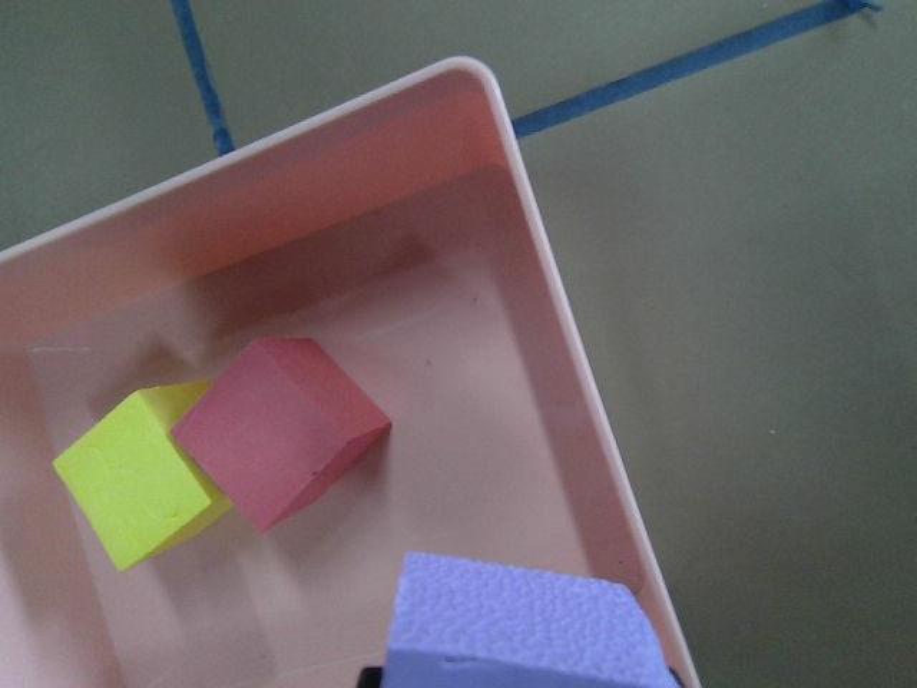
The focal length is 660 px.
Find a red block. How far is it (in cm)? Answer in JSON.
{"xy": [281, 423], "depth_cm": 28.8}
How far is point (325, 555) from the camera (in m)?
0.352
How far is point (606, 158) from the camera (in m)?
0.317
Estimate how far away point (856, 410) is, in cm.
29.7
